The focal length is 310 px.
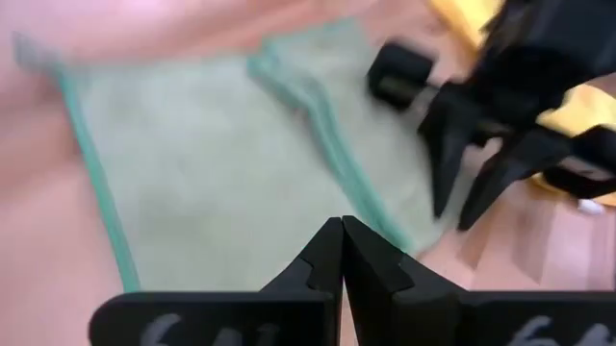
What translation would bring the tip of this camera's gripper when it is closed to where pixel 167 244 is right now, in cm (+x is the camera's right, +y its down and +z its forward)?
(-8.8, 1.8, 6.0)

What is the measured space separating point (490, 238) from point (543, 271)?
43mm

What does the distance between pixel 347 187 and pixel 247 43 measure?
16.7 centimetres

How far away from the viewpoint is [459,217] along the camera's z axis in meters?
0.232

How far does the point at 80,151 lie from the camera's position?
0.186 metres

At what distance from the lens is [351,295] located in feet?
0.290

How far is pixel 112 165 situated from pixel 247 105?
0.102 m

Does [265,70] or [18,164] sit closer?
[18,164]

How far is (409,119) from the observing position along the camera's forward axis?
11.06 inches

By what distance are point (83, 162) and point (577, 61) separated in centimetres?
28.8

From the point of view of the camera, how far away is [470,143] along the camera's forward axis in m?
0.249

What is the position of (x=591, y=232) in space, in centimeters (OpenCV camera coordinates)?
(23.7, 4.7, 26.0)

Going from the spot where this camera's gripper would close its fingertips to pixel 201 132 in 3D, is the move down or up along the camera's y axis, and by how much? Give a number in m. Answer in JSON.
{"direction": "up", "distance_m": 0.050}

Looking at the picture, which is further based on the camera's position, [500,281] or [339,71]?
[339,71]

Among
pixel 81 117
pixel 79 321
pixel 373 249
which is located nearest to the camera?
pixel 373 249

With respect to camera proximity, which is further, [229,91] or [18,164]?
[229,91]

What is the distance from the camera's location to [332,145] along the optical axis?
240 mm

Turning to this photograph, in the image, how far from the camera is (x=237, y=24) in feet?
0.971

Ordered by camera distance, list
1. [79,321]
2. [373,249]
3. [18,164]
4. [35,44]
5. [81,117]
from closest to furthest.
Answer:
[373,249] < [79,321] < [18,164] < [81,117] < [35,44]

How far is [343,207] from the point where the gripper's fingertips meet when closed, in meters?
0.103

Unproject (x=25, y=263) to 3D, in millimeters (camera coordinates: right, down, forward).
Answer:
(-137, 42, 148)

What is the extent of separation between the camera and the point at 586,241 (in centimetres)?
25.2

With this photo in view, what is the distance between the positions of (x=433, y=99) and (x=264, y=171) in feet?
0.452

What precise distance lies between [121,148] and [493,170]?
0.251 meters

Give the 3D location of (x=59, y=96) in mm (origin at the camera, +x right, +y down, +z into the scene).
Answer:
(-167, -53, 204)

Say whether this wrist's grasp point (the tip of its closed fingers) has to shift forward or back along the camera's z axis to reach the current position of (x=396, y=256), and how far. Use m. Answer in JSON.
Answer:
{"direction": "back", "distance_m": 0.036}

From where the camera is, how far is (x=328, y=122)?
25.3 centimetres
